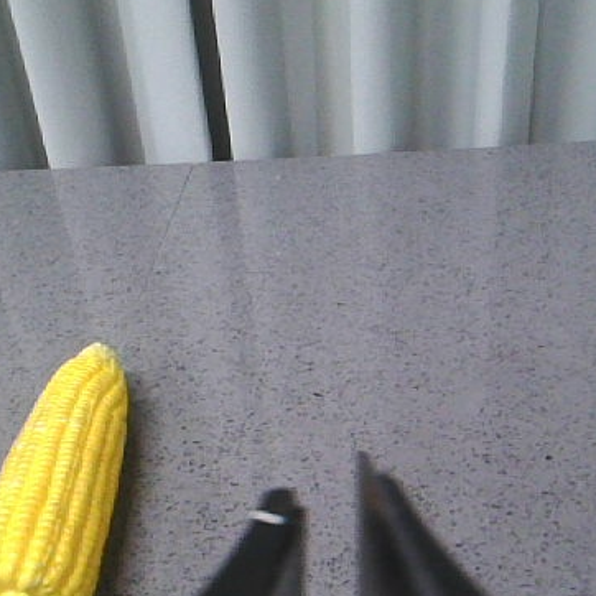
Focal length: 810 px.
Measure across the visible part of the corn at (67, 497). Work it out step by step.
True span ≈ 4.8 cm
Endpoints: (2, 469), (108, 515)
Apparent span = √((108 - 2)² + (515 - 469)²) = 116 px
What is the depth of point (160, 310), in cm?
53.2
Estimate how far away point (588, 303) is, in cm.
50.8
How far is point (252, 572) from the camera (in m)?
0.091
